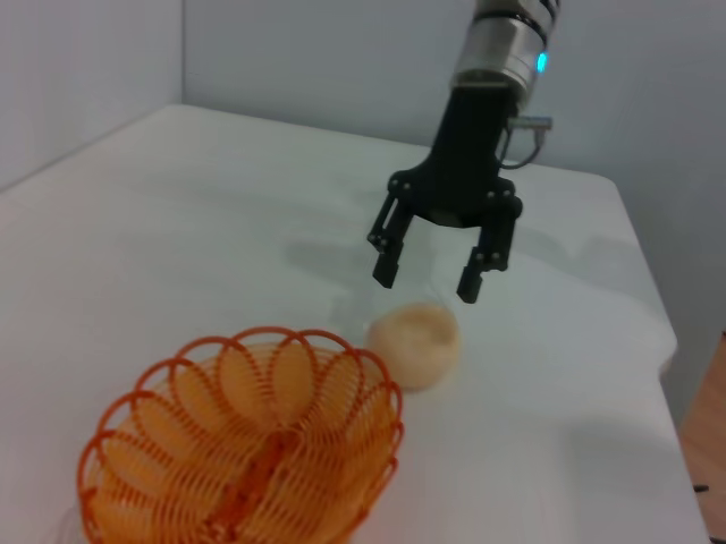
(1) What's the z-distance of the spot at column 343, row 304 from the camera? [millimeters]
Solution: about 550 mm
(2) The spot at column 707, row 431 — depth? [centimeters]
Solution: about 153.4 cm
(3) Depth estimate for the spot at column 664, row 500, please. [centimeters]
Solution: about 40.8 cm
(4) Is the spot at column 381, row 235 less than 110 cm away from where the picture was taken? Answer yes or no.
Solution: yes
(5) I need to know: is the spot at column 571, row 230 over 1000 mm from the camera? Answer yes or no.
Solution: no
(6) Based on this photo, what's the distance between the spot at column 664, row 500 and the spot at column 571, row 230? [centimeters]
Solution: about 36.4 cm
